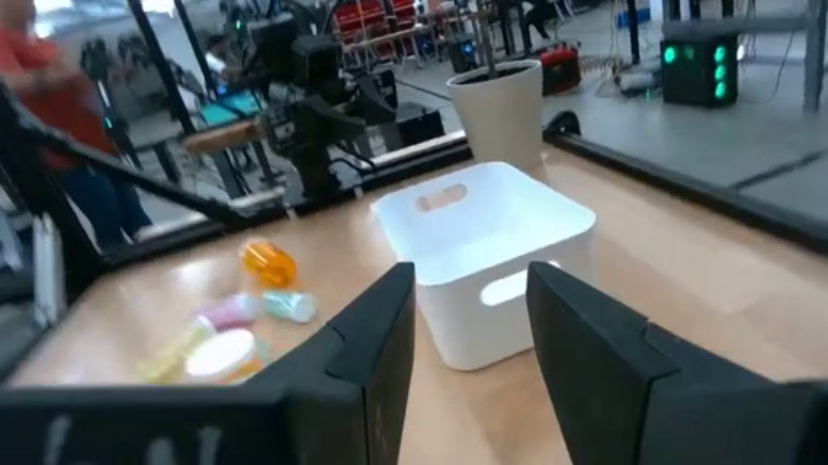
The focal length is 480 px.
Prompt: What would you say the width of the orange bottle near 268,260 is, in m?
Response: I'd say 0.039 metres.

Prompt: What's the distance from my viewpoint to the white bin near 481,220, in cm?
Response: Roughly 50.6 centimetres.

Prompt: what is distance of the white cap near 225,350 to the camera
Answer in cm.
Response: About 32.0 centimetres.

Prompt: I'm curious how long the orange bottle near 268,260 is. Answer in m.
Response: I'd say 0.072 metres.

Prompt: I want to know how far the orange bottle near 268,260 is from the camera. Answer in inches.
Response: I'd estimate 20.6 inches.

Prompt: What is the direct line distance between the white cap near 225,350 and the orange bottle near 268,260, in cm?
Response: Straight line: 21.1 centimetres.

